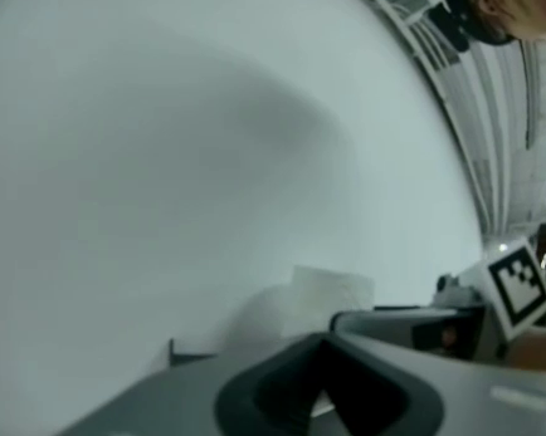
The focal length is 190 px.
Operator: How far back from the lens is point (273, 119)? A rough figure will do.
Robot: Its depth is about 24 cm.
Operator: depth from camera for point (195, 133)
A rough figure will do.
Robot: Somewhere near 20 cm.
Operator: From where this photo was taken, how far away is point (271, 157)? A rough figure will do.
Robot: 23 cm from the camera.
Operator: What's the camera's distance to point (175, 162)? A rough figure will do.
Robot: Point (175, 162) sits about 18 cm away.
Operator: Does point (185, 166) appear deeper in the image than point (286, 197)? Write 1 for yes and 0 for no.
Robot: 0
